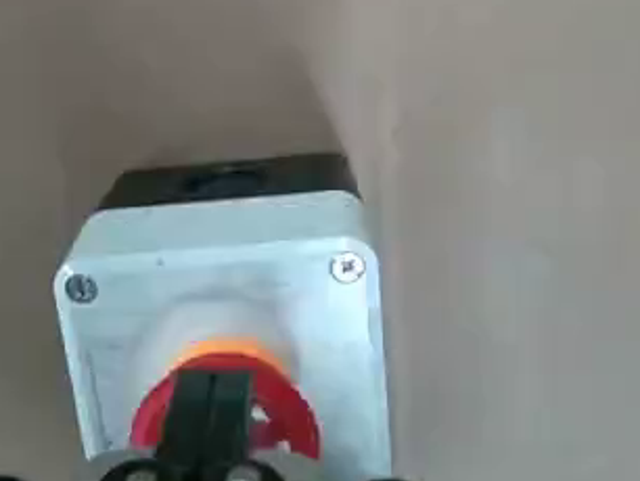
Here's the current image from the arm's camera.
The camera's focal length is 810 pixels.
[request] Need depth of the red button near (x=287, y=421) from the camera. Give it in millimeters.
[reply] 167 millimeters
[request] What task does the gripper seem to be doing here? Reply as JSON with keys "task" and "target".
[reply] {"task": "reaching for or pressing a button", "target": "red button on the control box"}
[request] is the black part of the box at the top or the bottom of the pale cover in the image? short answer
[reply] At the top, behind the pale cover
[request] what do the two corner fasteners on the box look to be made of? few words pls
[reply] Metal, by the look of it
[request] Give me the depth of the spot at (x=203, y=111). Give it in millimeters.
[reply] 228 millimeters
